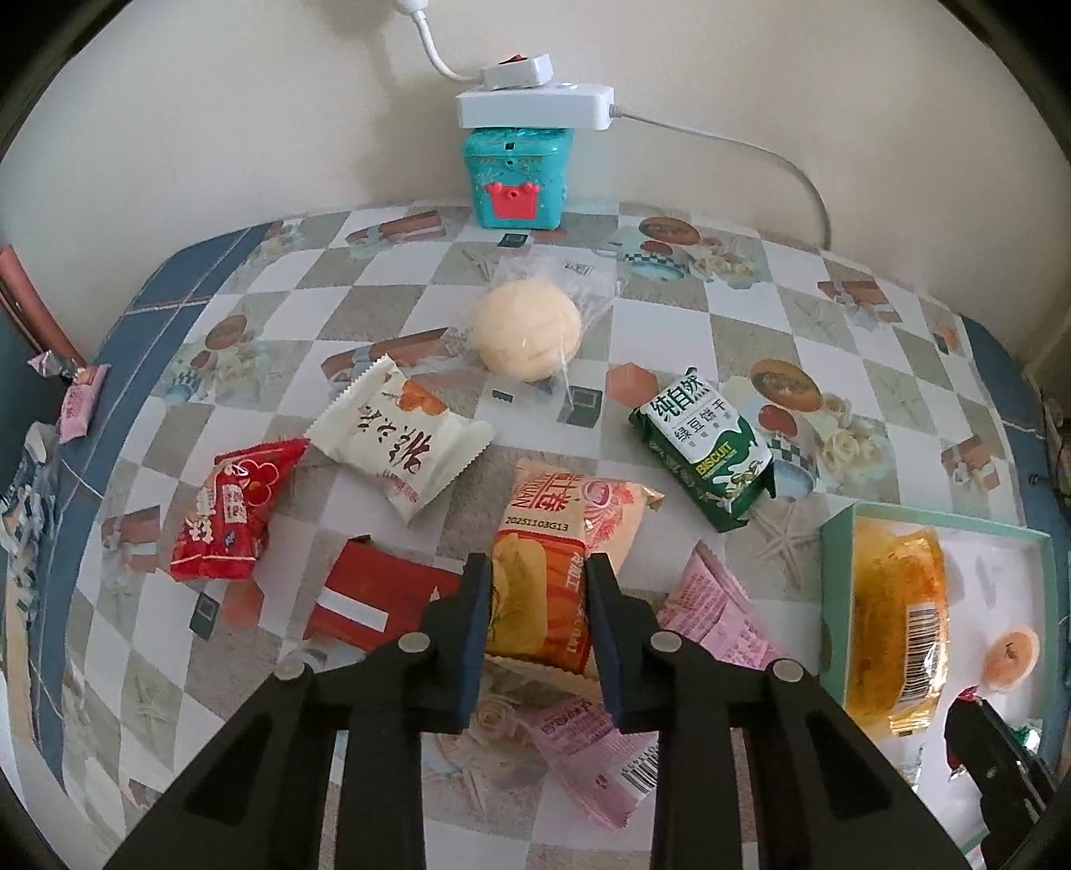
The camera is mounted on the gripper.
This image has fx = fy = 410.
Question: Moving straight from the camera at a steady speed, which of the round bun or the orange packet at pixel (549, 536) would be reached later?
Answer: the round bun

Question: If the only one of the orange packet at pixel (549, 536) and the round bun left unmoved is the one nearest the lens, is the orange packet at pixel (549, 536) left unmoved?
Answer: yes

